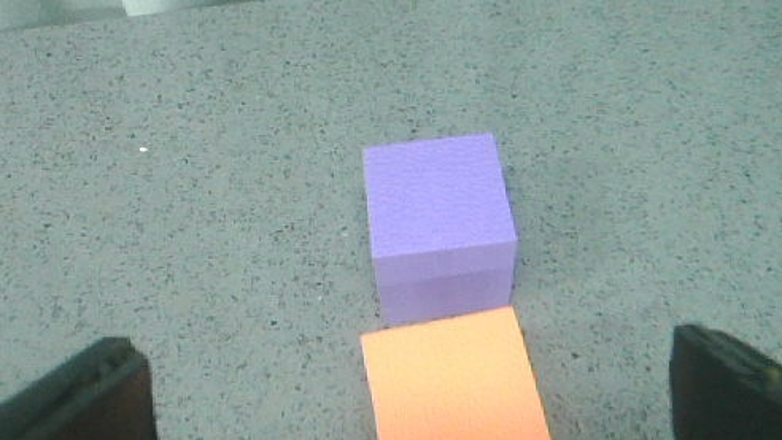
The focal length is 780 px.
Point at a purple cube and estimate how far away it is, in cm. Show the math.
Location: (441, 218)
Endpoints: (371, 237), (511, 217)
Span in pixels = sqrt((511 - 371)^2 + (237 - 217)^2) = 141 px
True span ≈ 5.9 cm
Distance from the camera = focal length * true span / span in pixels = 780 * 5.9 / 141 = 32.6 cm
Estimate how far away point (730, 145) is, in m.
0.423
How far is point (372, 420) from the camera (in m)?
0.341
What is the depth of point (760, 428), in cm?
8.5
